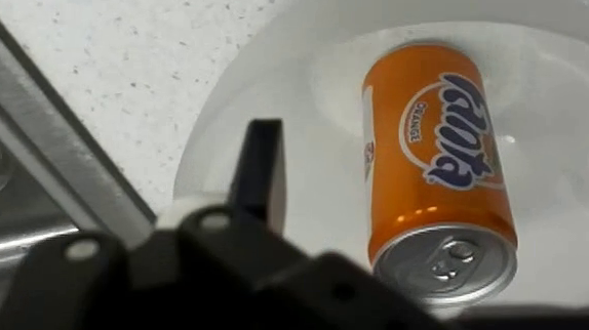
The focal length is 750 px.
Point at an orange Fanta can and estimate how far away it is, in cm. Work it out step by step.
Pixel: (435, 162)
Endpoints: (366, 176), (502, 171)
Size in the image = sqrt((502 - 366)^2 + (176 - 171)^2) = 136 px
Real size ≈ 5.3 cm
Distance = focal length * real size / size in the image = 750 * 5.3 / 136 = 29.2 cm
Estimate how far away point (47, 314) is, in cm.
9.3
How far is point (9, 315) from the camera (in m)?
0.093
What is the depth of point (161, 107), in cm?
37.1
